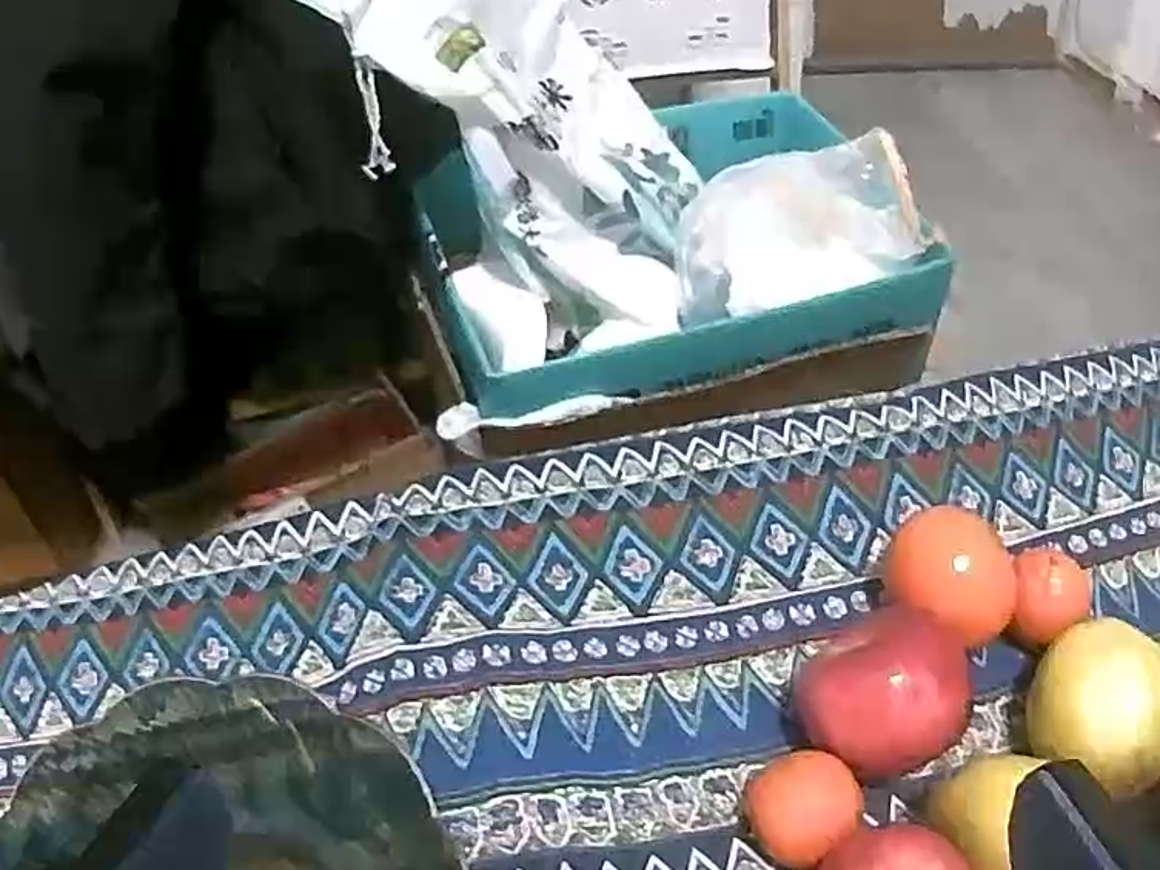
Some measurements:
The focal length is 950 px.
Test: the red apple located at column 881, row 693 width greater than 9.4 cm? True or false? false
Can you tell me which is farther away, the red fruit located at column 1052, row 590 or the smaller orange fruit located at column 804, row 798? the red fruit
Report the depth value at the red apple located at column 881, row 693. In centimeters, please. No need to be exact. 34 cm
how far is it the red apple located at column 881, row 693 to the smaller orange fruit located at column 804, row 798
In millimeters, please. 48 mm
